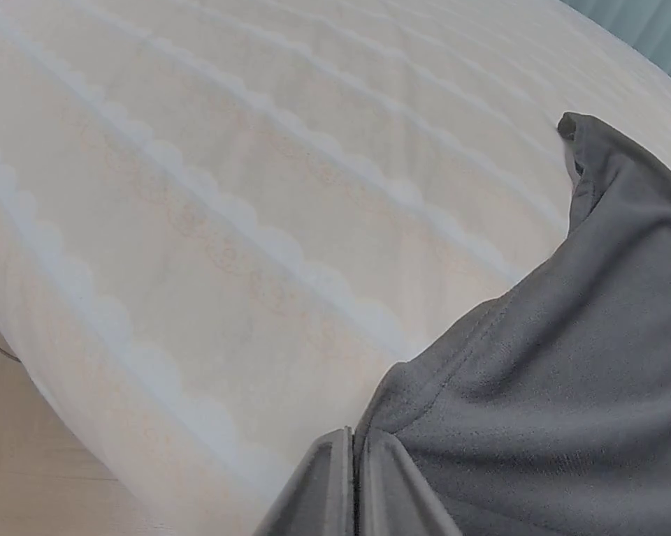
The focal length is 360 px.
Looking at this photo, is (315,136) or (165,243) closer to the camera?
(165,243)

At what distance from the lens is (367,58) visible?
28.2 centimetres

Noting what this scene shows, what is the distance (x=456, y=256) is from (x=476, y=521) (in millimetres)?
125

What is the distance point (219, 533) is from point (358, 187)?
0.569 feet

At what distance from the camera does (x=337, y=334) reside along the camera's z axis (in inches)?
5.93

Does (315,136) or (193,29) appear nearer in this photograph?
(315,136)

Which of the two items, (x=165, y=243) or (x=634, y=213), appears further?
(x=634, y=213)

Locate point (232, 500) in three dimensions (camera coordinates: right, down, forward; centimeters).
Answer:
(-3.7, 8.2, 11.3)

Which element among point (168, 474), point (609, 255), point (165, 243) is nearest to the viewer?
point (168, 474)

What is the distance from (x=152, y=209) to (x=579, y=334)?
0.216m

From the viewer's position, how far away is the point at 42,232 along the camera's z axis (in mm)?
145

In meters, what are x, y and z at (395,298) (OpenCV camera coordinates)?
(0.028, 0.014, 0.165)

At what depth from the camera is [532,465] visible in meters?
0.116

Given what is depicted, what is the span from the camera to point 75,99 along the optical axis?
0.191 meters

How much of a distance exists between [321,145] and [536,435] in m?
0.185

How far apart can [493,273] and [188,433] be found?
0.162 meters

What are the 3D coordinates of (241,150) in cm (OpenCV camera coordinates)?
(-5.3, -6.6, 19.5)

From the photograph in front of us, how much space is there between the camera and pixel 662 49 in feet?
3.033

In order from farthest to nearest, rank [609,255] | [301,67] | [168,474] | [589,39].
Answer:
1. [589,39]
2. [301,67]
3. [609,255]
4. [168,474]

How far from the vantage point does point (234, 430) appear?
124 mm

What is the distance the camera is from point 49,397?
0.142m

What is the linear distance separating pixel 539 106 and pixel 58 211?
0.396 meters

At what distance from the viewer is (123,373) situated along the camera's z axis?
0.414 ft
